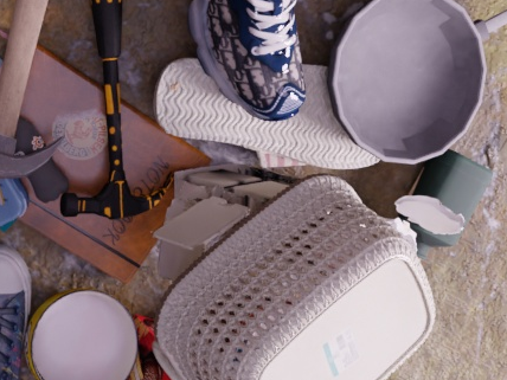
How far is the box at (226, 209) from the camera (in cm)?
107.1
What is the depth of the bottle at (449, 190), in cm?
117.8
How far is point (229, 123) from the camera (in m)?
1.096
